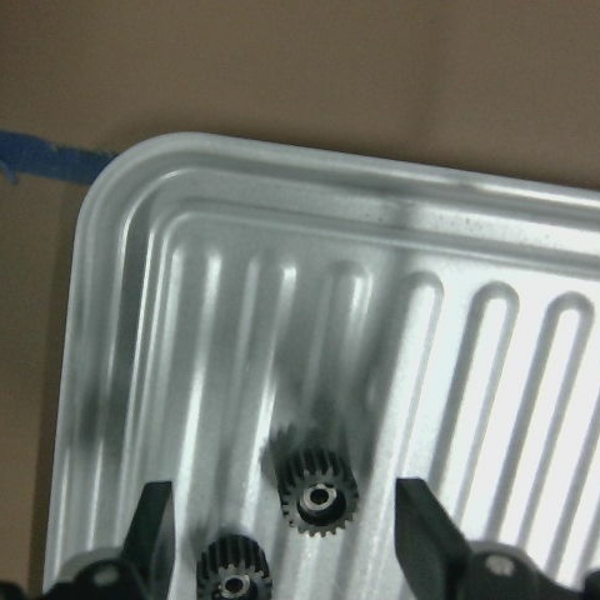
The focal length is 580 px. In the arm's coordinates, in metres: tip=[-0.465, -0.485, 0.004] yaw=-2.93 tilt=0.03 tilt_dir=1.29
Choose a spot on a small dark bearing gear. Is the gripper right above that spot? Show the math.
Small dark bearing gear: at (233, 571)
Going straight down, the gripper lands at: (282, 509)
Gap right in the picture ≈ -0.014 m
Gap up in the picture ≈ -0.017 m
Picture right, in the arm's axes = (cos(yaw), sin(yaw)) = (cos(-2.93), sin(-2.93)) = (-0.978, -0.210)
Picture up, in the arm's axes = (-sin(yaw), cos(yaw)) = (0.210, -0.978)
Move = gap right × picture right + gap up × picture up = -0.014 × (-0.978, -0.210) + (-0.017) × (0.210, -0.978) = (0.010, 0.020) m
Goal = tip + move = (-0.465, -0.485) + (0.010, 0.020) = (-0.455, -0.465) m
Length of the move = √(0.010² + 0.020²) = 0.022 m
Lined up (within 0.02 m)? 0.022 ≥ 0.02, so no
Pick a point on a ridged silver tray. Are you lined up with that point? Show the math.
Ridged silver tray: at (430, 318)
Going straight down, the gripper lands at: (282, 509)
Gap right in the picture ≈ 0.042 m
Gap up in the picture ≈ 0.051 m
Picture right, in the arm's axes = (cos(yaw), sin(yaw)) = (cos(-2.93), sin(-2.93)) = (-0.978, -0.210)
Picture up, in the arm's axes = (-sin(yaw), cos(yaw)) = (0.210, -0.978)
Move = gap right × picture right + gap up × picture up = 0.042 × (-0.978, -0.210) + 0.051 × (0.210, -0.978) = (-0.030, -0.059) m
Goal = tip + move = (-0.465, -0.485) + (-0.030, -0.059) = (-0.495, -0.544) m
Length of the move = √((-0.030)² + (-0.059)²) = 0.066 m
Lined up (within 0.02 m)? 0.066 ≥ 0.02, so no
